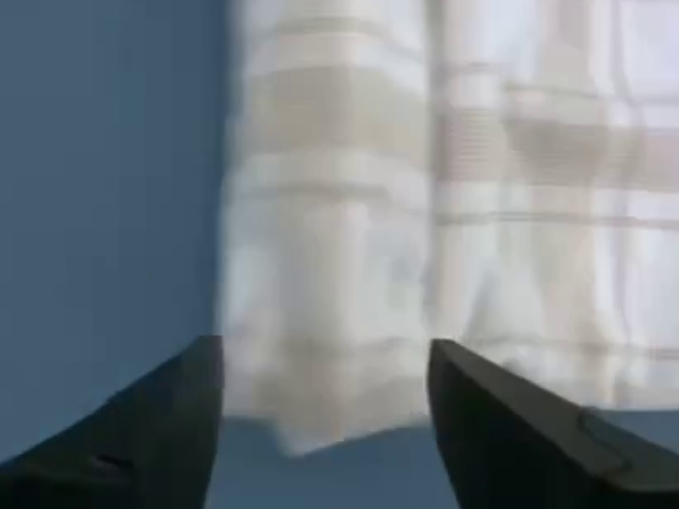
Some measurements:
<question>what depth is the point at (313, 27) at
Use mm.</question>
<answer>About 169 mm.</answer>
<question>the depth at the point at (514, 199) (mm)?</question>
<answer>That's 175 mm.</answer>
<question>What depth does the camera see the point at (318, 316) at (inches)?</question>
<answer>6.4 in or so.</answer>
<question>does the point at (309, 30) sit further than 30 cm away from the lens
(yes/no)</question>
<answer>No</answer>
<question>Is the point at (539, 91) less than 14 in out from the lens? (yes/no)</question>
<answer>Yes</answer>
